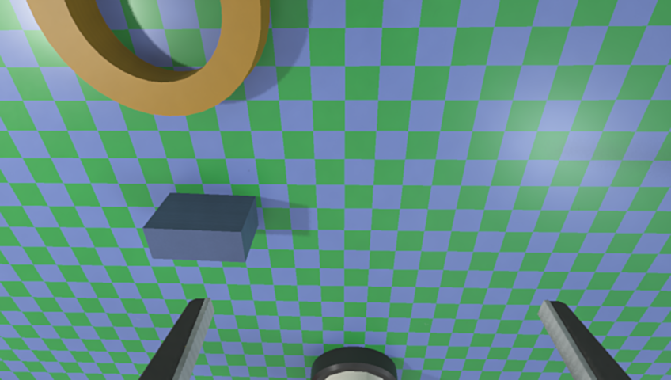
how far away is the block located at x=202, y=227 from the camera in this shot
No need to be exact.
Estimated at 9in.

How far into the scene is point x=220, y=374, counting from the camera? No need to be exact.
I'd say 15in.

Which of point x=320, y=322 and point x=362, y=230 is at the front, depth-wise?
Pretty sure it's point x=362, y=230.

Point x=332, y=58 is how far from the camera? No need to be exact.
I'd estimate 8in.

What's farther from the viewpoint: point x=385, y=10 or point x=299, y=129?
Point x=299, y=129, by depth.

